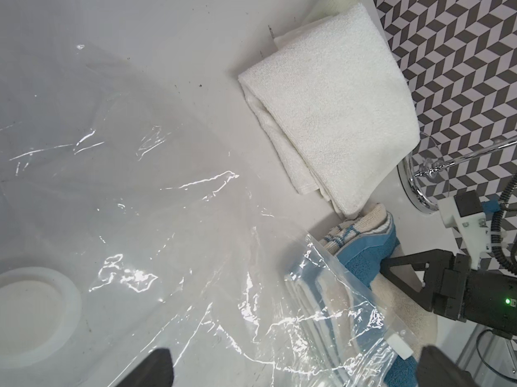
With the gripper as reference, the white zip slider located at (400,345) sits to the right.
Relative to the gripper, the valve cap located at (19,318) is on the left.
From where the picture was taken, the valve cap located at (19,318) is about 7 in away.
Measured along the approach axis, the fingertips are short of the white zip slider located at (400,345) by 6 in.
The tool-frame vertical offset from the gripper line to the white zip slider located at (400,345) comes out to 8 in down.
